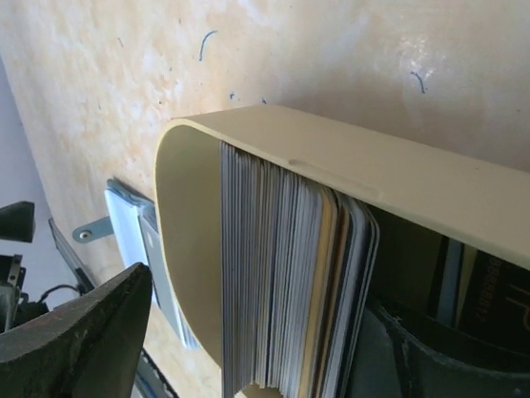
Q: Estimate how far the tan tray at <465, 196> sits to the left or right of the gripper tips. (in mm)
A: right by 46
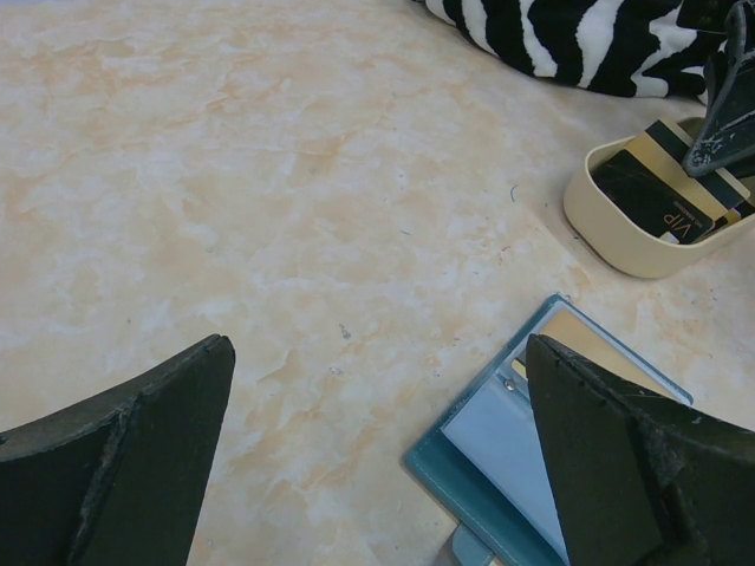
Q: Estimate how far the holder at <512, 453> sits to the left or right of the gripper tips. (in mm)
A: right by 67
